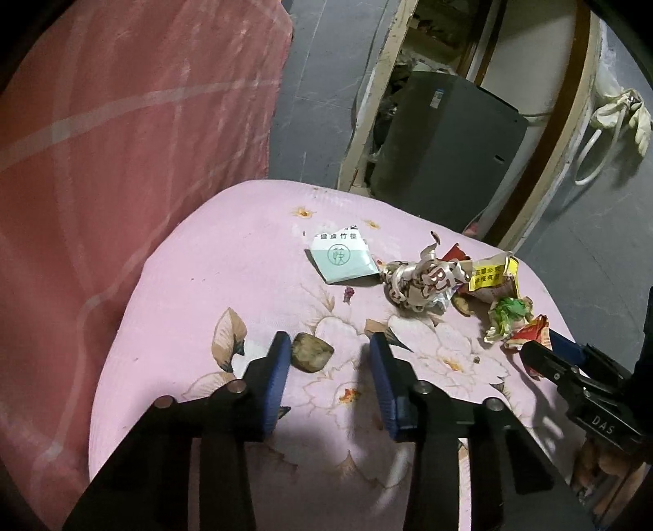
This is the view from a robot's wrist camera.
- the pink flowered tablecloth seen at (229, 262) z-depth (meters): 0.146
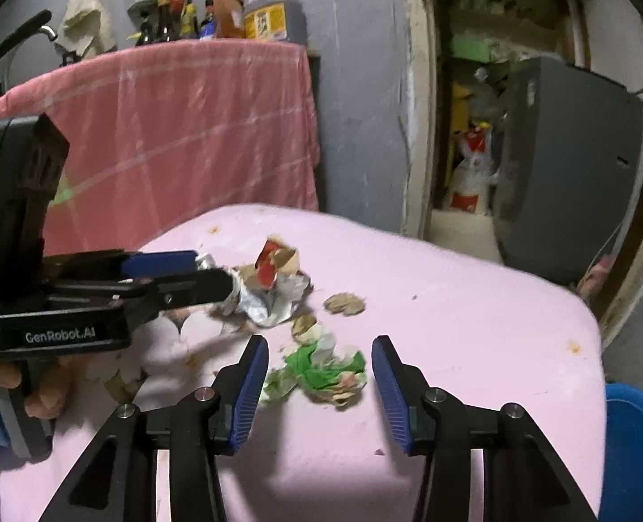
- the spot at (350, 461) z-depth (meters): 0.099
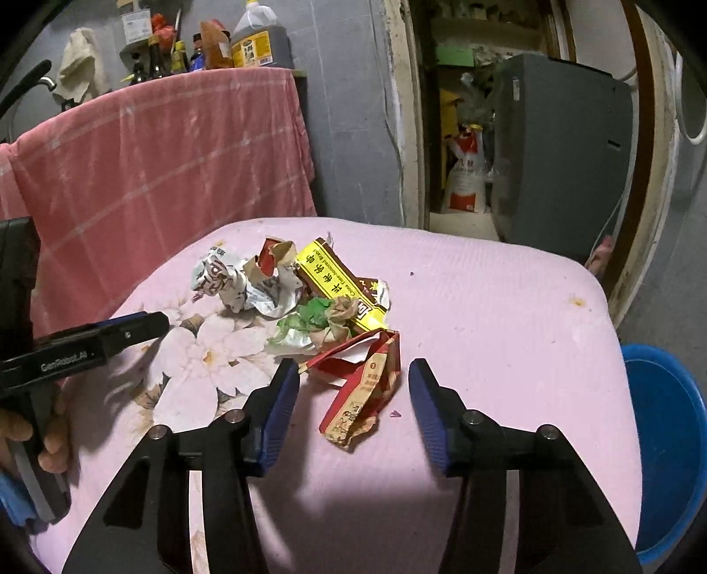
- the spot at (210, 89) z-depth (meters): 0.278
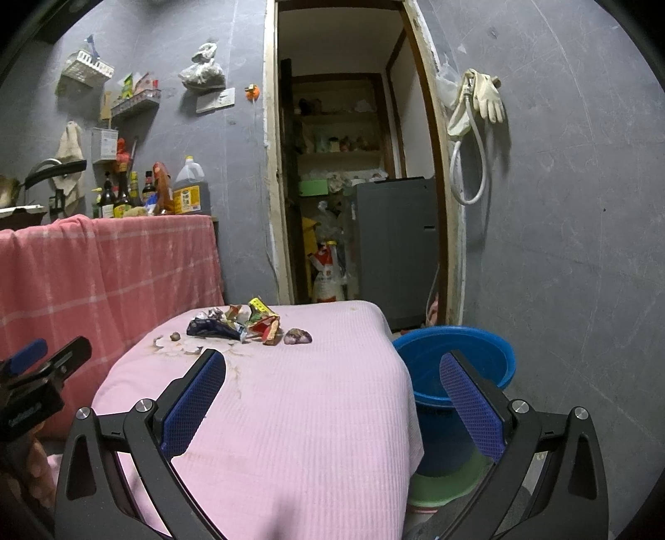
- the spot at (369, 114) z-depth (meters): 1.937
